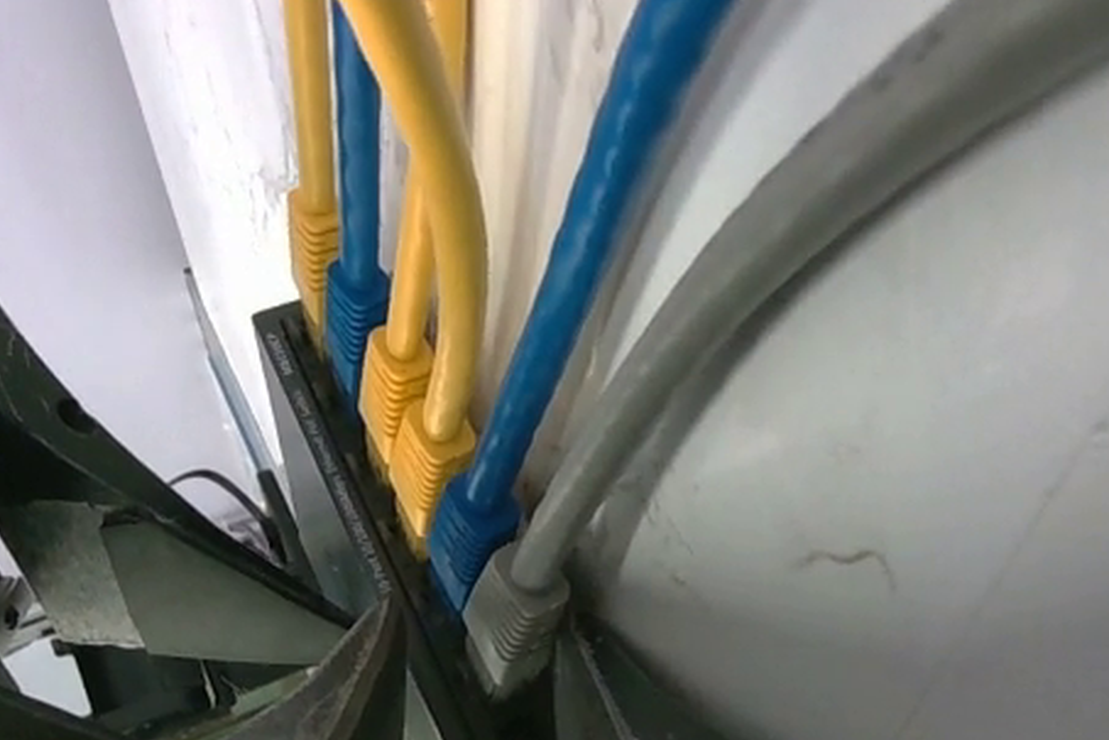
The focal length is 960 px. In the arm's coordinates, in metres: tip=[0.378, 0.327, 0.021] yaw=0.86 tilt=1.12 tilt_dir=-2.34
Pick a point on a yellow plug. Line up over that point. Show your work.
Yellow plug: at (427, 461)
Where the gripper would land: (477, 628)
Offset right in the picture ≈ -0.014 m
Offset up in the picture ≈ 0.024 m
Picture right, in the arm's axes = (cos(yaw), sin(yaw)) = (cos(0.86), sin(0.86)) = (0.652, 0.758)
Picture up, in the arm's axes = (-sin(yaw), cos(yaw)) = (-0.758, 0.652)
Move = offset right · picture right + offset up · picture up = -0.014 · (0.652, 0.758) + 0.024 · (-0.758, 0.652) = (-0.027, 0.005) m
Goal = tip + move = (0.378, 0.327) + (-0.027, 0.005) = (0.351, 0.332) m
Distance to move = √((-0.027)² + 0.005²) = 0.027 m
Lined up before moving (within 0.02 m)? 0.027 ≥ 0.02, so no
